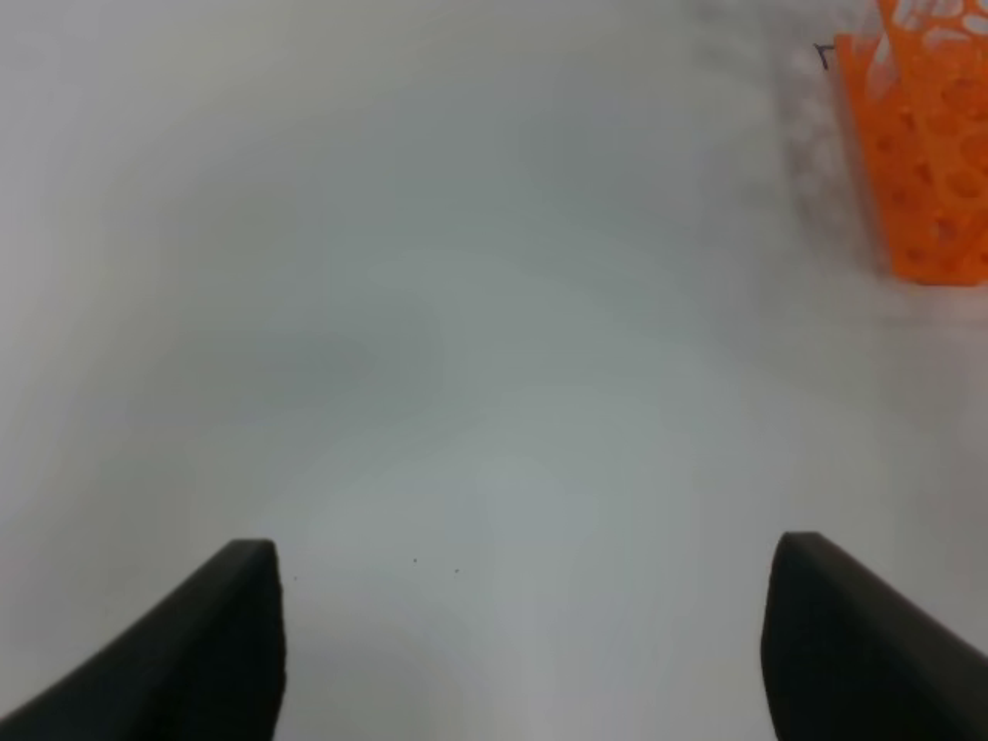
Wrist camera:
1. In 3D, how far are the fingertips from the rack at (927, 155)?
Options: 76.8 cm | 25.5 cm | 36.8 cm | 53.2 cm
36.8 cm
